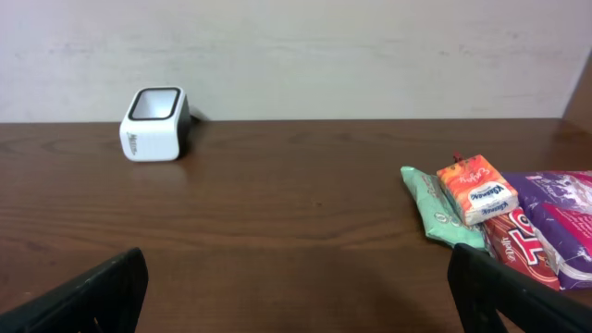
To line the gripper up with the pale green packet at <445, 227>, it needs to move 6.2 inches right.
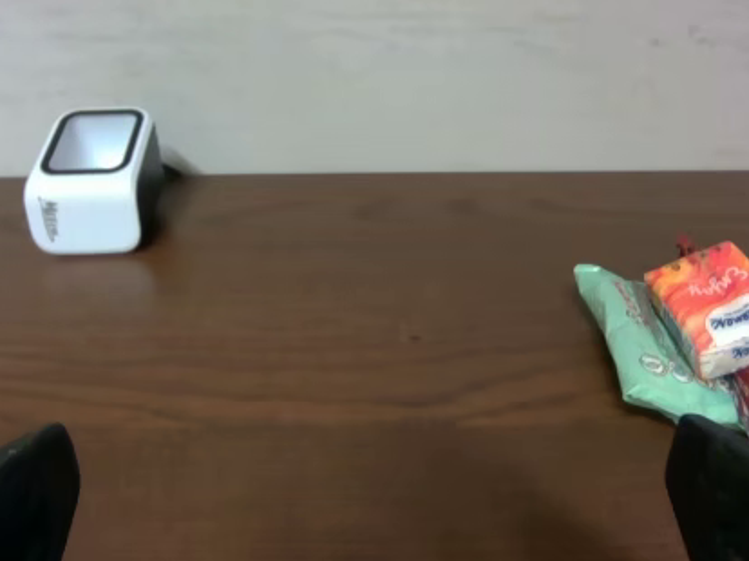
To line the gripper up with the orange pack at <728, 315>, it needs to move 7.6 inches right.
